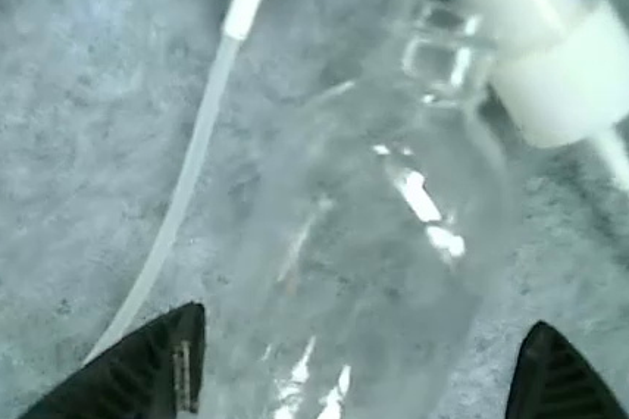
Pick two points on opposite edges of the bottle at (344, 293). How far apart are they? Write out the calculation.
Physical span: about 5.6 cm
Edge pixels: (238, 254), (464, 337)
Apparent span = sqrt((464 - 238)^2 + (337 - 254)^2) = 241 px
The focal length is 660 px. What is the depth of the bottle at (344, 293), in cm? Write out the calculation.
Distance = focal length * physical span / apparent span = 660 * 5.6 / 241 = 15.3 cm
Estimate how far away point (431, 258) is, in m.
0.144
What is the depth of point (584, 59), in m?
0.110
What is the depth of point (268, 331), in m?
0.149
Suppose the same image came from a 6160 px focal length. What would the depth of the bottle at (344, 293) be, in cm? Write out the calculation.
Distance = focal length * physical span / apparent span = 6160 * 5.6 / 241 = 143.1 cm
